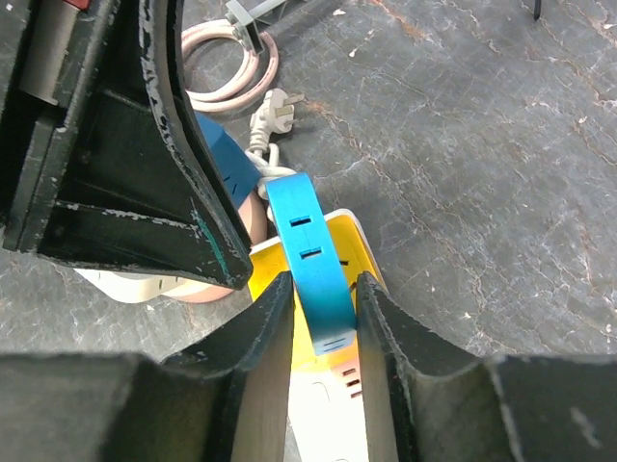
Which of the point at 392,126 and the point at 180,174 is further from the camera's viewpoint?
the point at 392,126

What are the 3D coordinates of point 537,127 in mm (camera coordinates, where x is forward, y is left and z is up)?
(279, -158, 72)

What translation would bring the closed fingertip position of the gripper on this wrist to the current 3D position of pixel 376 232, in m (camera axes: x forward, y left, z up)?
(0.138, -0.041, 0.016)

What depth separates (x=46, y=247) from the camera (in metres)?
0.14

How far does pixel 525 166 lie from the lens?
27.3cm

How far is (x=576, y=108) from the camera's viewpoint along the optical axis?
275mm

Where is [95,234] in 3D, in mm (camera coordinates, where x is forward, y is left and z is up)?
(154, 77, -1)

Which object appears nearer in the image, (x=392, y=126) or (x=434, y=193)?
(x=434, y=193)

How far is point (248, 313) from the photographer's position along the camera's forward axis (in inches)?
4.11

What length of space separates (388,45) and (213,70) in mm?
154

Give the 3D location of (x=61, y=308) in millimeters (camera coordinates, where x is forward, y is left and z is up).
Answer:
(341, 197, -62)

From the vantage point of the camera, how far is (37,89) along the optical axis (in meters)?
0.12

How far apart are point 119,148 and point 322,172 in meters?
0.19

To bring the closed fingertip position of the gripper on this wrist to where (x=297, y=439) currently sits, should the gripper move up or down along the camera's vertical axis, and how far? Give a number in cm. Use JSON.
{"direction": "down", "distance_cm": 10.0}

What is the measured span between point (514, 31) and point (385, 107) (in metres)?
0.11

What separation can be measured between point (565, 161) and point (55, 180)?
0.933ft

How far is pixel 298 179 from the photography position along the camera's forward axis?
152 mm

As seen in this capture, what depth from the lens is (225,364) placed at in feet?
0.24

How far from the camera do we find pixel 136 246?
16.1 cm

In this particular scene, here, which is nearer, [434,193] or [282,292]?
[282,292]

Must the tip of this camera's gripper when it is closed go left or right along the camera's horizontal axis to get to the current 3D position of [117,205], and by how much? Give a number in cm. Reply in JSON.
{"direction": "left", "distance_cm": 7.2}

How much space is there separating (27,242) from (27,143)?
31 mm

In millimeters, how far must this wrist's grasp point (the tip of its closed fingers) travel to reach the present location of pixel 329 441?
125

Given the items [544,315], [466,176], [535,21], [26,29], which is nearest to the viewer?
[26,29]

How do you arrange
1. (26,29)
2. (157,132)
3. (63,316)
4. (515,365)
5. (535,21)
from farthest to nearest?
1. (63,316)
2. (535,21)
3. (157,132)
4. (26,29)
5. (515,365)

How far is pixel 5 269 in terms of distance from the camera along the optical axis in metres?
0.37

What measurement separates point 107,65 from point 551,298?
25.5cm
